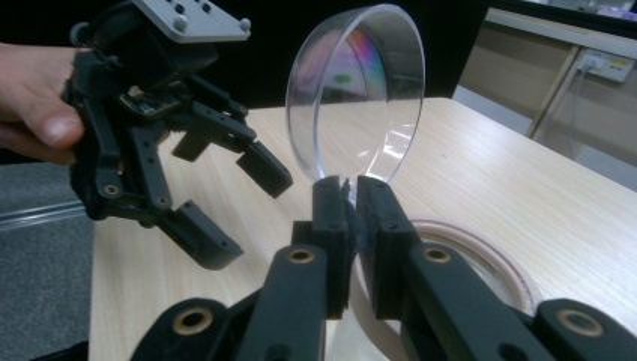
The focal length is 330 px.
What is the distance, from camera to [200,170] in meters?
0.335

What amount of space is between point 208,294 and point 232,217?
0.078m

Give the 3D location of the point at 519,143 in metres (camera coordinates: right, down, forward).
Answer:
(0.312, -0.057, 0.504)

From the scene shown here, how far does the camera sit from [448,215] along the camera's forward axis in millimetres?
329

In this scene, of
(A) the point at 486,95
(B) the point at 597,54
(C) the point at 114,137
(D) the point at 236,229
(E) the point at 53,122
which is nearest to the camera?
(E) the point at 53,122

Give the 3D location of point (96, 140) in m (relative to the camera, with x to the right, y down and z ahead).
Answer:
(-0.103, -0.019, 0.151)

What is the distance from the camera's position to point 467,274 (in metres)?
0.062

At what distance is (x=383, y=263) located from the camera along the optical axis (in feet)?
0.245

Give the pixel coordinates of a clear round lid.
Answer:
[353,94]

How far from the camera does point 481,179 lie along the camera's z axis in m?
0.397

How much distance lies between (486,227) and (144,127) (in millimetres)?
305

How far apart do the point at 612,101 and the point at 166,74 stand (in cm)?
178.9

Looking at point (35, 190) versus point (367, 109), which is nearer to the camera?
point (367, 109)

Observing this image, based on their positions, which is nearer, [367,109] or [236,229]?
[367,109]

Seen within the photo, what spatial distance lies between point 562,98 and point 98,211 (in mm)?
1884

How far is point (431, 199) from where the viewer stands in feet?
1.146

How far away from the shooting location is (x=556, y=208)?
365 mm

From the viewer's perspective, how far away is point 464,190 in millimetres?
373
